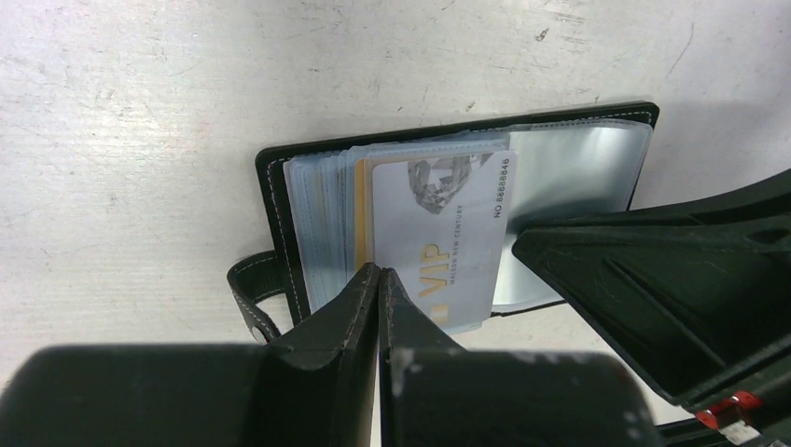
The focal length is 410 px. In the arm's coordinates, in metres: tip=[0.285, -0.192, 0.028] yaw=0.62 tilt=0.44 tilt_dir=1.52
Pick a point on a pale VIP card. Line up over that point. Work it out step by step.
Pale VIP card: pixel (440, 197)
Where the gripper would land: (366, 243)
Offset right in the image ≈ 0.024 m
Offset up in the image ≈ 0.026 m
Image right, in the arm's axes = (cos(yaw), sin(yaw)) = (cos(0.62), sin(0.62)) = (0.814, 0.581)
Image up, in the arm's axes = (-sin(yaw), cos(yaw)) = (-0.581, 0.814)
Move = offset right × image right + offset up × image up = 0.024 × (0.814, 0.581) + 0.026 × (-0.581, 0.814) = (0.004, 0.035) m
Target = tip + move = (0.285, -0.192) + (0.004, 0.035) = (0.289, -0.157) m
Distance to move = √(0.004² + 0.035²) = 0.035 m
Lined up before moving (within 0.02 m)? 0.035 ≥ 0.02, so no
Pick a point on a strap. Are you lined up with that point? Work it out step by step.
Strap: pixel (254, 277)
Where the gripper would land: (366, 243)
Offset right in the image ≈ -0.045 m
Offset up in the image ≈ -0.005 m
Image right, in the arm's axes = (cos(yaw), sin(yaw)) = (cos(0.62), sin(0.62)) = (0.814, 0.581)
Image up, in the arm's axes = (-sin(yaw), cos(yaw)) = (-0.581, 0.814)
Move = offset right × image right + offset up × image up = -0.045 × (0.814, 0.581) + (-0.005) × (-0.581, 0.814) = (-0.034, -0.030) m
Target = tip + move = (0.285, -0.192) + (-0.034, -0.030) = (0.251, -0.222) m
Distance to move = √((-0.034)² + (-0.030)²) = 0.045 m
Lined up (within 0.02 m)? 0.045 ≥ 0.02, so no
